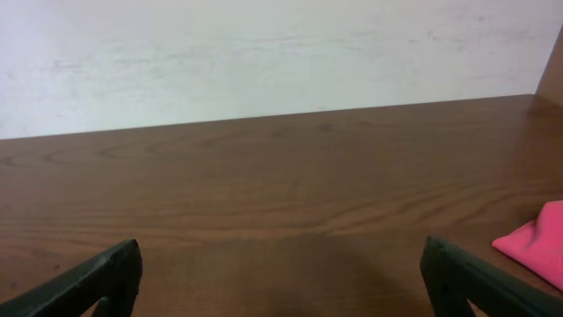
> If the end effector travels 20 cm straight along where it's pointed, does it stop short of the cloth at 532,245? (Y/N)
N
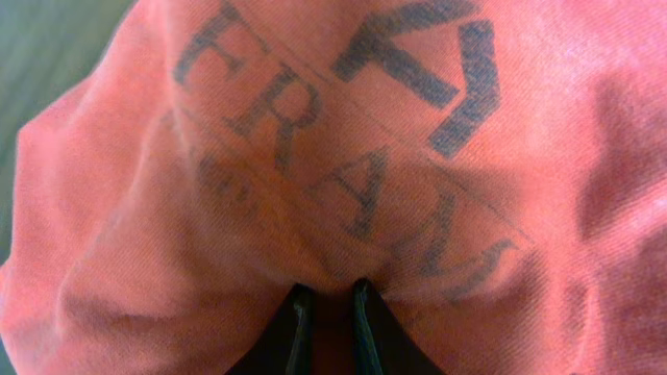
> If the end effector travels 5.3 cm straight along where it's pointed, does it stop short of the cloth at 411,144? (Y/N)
N
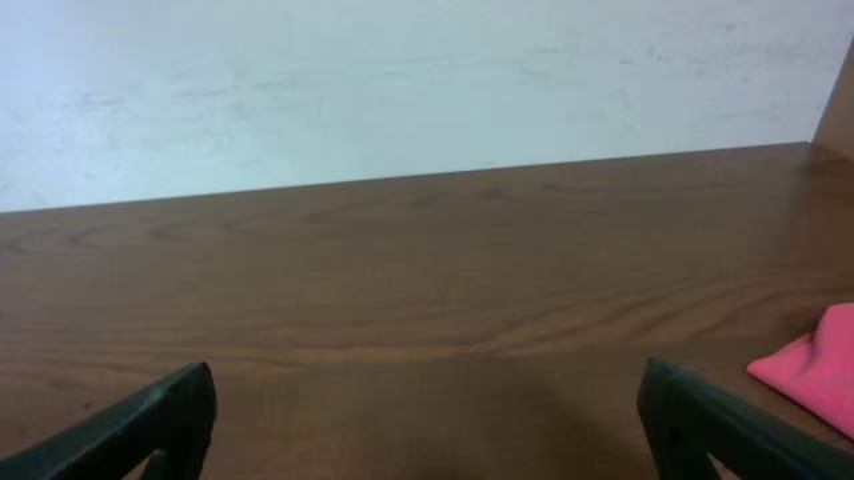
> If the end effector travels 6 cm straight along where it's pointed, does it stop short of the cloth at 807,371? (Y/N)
Y
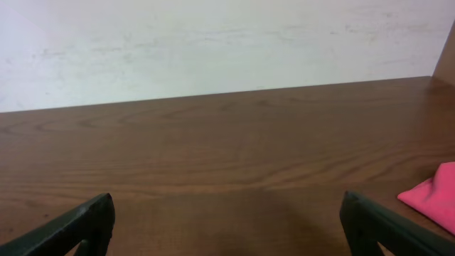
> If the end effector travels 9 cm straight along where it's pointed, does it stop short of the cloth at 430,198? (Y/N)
Y
